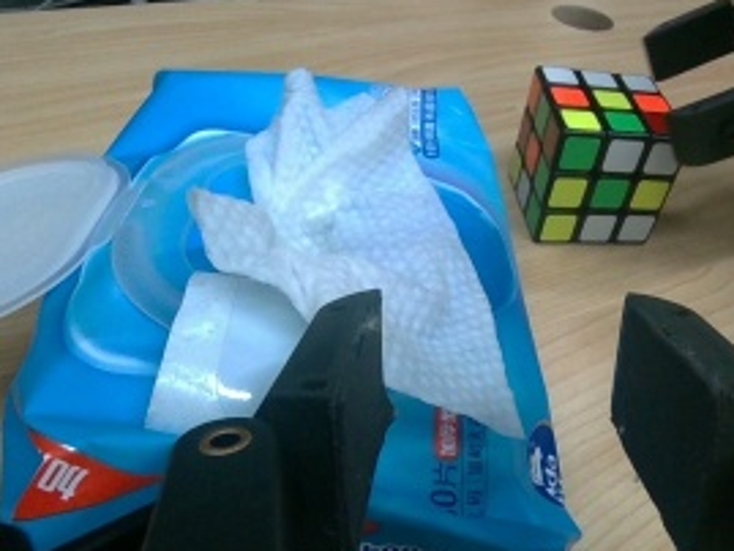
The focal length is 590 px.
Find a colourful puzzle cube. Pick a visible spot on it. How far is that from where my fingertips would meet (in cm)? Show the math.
Where the fingertips would meet: at (498, 361), depth: about 11.4 cm
Colourful puzzle cube: at (593, 162), depth: about 23.9 cm
Ahead = object depth - fingertip depth = 23.9 - 11.4 = 12.5 cm
Right of the fingertips: about 4.9 cm
Down from the fingertips: about -7.2 cm
Straight-line distance = sqrt(ahead^2 + right^2 + down^2) = sqrt(12.5^2 + 4.9^2 + (-7.2)^2) = 15.2 cm
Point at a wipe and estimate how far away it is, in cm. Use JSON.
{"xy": [339, 233], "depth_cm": 16.0}
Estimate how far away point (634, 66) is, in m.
0.415
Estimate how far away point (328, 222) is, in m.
0.164
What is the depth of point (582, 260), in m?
0.265
